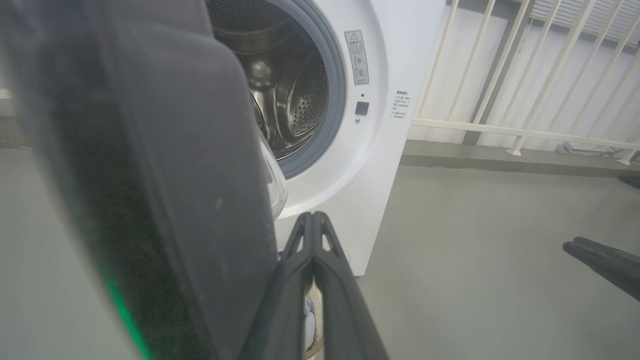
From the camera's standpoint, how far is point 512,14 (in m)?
1.022

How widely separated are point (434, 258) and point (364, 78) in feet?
2.024

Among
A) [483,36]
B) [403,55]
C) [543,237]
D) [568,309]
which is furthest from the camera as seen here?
[483,36]

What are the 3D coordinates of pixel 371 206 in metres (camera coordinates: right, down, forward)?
(0.115, 0.070, 0.534)

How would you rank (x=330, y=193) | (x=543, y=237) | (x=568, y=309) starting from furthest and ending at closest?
(x=543, y=237), (x=568, y=309), (x=330, y=193)

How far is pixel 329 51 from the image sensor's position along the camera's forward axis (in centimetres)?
38.2

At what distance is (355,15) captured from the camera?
36.0 centimetres

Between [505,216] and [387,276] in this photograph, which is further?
[505,216]

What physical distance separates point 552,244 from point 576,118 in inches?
35.81

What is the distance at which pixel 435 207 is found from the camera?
1.015 metres

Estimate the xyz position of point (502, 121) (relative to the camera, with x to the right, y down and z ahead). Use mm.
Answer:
(991, -289, 1299)

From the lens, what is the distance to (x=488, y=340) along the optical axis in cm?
54.9

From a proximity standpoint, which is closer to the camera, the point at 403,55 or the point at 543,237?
the point at 403,55

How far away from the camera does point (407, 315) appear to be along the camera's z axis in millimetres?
587

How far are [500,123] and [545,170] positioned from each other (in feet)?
1.234

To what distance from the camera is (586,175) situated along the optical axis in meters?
1.418

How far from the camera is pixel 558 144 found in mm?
1416

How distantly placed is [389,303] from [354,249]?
0.168 metres

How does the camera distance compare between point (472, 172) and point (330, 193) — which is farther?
point (472, 172)

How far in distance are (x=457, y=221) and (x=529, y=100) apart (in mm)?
847

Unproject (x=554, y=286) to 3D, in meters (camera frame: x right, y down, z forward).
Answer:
(0.706, 0.334, 0.703)

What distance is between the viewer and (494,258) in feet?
2.579

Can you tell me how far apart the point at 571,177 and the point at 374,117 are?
172.9 cm
